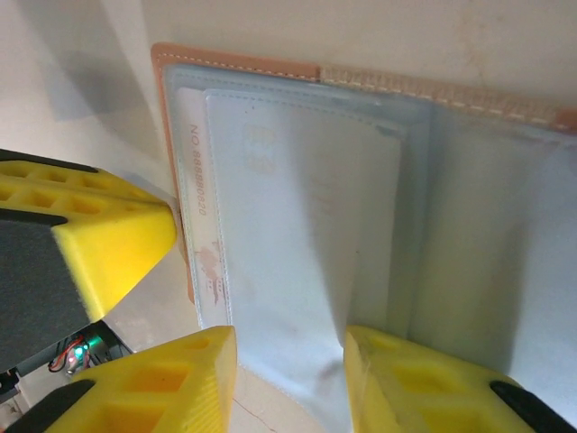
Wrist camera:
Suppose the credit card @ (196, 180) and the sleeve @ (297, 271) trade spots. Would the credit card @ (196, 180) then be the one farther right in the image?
Yes
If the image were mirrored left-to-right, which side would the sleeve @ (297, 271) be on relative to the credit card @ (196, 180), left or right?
Left
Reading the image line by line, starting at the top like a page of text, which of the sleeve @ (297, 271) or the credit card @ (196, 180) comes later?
The sleeve
